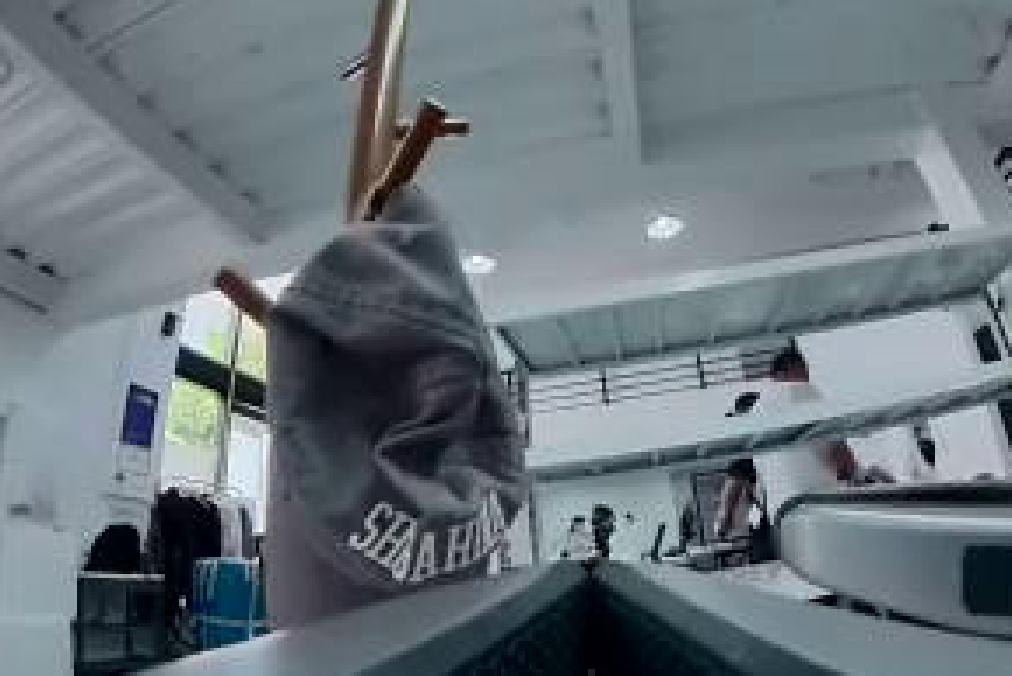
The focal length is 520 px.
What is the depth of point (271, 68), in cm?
175.0
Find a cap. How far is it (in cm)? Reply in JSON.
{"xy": [411, 390], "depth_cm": 23.3}
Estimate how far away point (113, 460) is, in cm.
299.5
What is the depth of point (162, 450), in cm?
351.3
